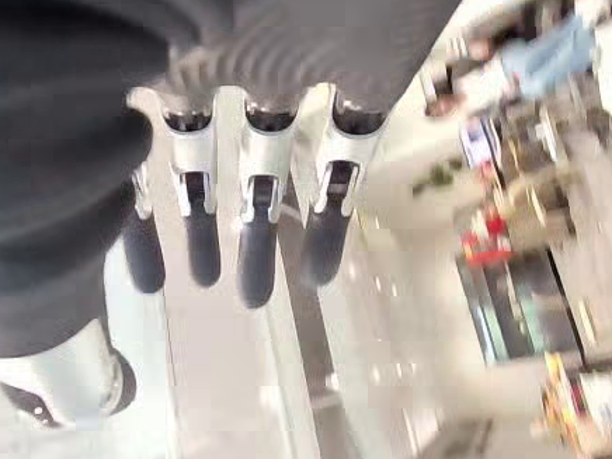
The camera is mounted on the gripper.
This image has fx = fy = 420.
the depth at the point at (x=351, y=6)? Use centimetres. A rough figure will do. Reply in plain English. Maybe 9 cm.
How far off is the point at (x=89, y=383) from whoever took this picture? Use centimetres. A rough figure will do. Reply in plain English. 10 cm from the camera.
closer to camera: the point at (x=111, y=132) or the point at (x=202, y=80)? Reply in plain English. I'd say the point at (x=111, y=132).
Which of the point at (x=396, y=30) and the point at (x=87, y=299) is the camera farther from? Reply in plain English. The point at (x=396, y=30) is the farther one.
